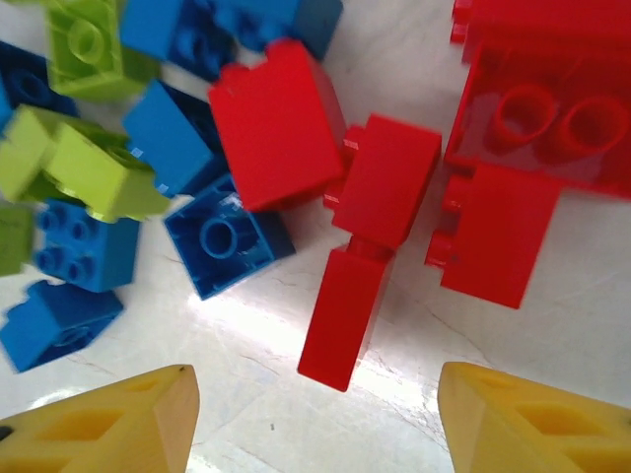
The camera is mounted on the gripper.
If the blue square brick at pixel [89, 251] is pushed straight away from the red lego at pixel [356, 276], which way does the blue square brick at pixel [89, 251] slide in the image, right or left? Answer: left
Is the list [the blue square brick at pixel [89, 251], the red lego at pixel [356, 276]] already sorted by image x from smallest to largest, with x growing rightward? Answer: yes
